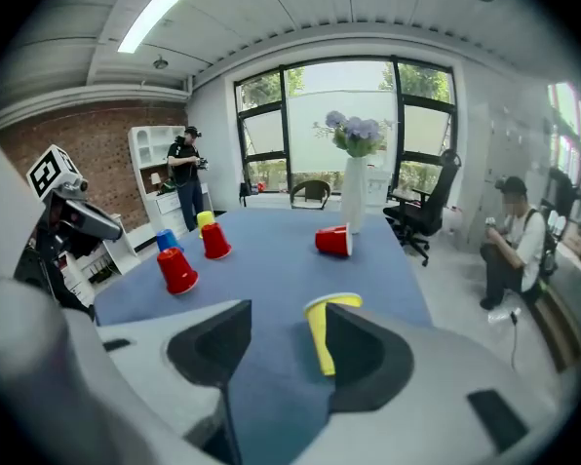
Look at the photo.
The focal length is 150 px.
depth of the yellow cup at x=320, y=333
5.4 inches

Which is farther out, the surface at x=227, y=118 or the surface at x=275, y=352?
The surface at x=227, y=118

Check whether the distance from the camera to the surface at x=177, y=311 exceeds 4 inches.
Yes

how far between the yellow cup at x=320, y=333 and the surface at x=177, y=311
9.6 inches

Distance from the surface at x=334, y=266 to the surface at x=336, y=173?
89.2 inches

